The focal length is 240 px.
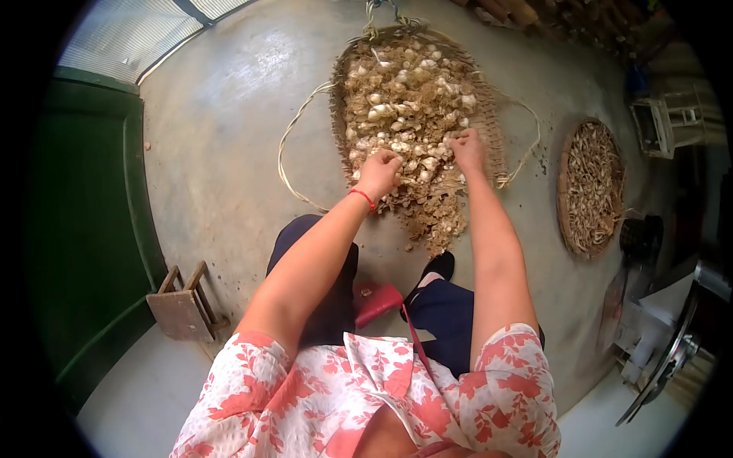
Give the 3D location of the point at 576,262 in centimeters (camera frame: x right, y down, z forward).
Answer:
(81.7, 14.6, 70.6)

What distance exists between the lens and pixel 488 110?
1.614 ft

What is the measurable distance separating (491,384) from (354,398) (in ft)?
0.450

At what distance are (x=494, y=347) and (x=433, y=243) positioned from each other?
42.4 centimetres

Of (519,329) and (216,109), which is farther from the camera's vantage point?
(216,109)

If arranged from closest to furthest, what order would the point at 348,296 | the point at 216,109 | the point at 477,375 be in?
the point at 477,375 < the point at 348,296 < the point at 216,109

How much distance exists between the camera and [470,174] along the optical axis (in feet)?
1.431

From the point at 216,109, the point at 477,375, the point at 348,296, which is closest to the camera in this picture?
the point at 477,375

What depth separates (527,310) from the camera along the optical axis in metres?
0.243

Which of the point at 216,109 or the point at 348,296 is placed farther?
the point at 216,109

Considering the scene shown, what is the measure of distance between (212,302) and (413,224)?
2.233 feet

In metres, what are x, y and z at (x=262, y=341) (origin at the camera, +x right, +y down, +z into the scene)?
(-0.120, 0.118, 0.201)

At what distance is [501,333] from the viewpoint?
0.740 ft

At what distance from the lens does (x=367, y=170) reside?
385 millimetres

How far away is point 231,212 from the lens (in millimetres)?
579

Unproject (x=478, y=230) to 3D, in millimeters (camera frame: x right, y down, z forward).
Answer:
(164, 7, 362)

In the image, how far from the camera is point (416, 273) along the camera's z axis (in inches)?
26.16

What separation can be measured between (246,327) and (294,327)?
0.066 meters

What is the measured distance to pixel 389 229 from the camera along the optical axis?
63.6 cm

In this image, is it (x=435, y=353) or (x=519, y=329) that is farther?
(x=435, y=353)

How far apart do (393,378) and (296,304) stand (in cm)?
14.6

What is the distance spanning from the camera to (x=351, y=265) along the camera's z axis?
0.420m

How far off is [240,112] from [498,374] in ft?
2.517
